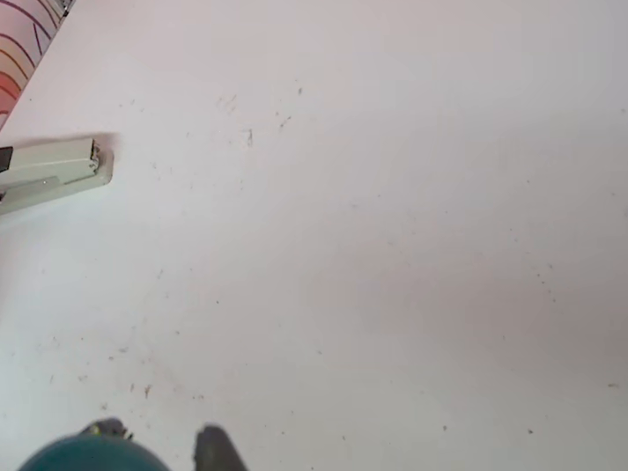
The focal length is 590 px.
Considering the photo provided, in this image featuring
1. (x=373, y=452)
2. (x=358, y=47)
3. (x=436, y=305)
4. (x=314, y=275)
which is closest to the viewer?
(x=373, y=452)

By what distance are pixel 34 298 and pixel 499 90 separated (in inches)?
14.73

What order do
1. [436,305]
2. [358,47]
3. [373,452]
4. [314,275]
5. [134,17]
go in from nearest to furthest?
[373,452], [436,305], [314,275], [358,47], [134,17]

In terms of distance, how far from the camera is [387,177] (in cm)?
43.4

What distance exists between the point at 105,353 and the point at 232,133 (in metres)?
0.191

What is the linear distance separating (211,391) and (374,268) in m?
0.125

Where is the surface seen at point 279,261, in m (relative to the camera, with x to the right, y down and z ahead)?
(-0.025, 0.016, 0.427)

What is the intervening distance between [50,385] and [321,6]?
0.368 m

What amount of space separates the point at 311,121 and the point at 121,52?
24.1 centimetres

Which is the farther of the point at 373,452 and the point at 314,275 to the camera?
the point at 314,275

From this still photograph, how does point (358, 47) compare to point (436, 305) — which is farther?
point (358, 47)

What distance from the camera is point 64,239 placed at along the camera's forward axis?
49.0 centimetres

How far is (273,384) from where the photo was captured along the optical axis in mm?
392

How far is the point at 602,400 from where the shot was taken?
0.354 meters

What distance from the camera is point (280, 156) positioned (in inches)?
18.33

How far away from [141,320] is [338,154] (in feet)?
0.595

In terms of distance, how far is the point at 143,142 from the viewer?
51.4 cm

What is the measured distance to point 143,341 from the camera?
42.7 cm

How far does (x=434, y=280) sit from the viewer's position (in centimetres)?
39.7

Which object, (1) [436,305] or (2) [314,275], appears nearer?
(1) [436,305]

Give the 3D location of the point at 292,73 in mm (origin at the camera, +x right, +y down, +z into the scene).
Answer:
(-17, -124, 500)

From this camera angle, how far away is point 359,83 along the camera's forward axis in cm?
47.6

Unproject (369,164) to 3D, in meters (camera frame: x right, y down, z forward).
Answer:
(0.034, -0.047, 0.443)
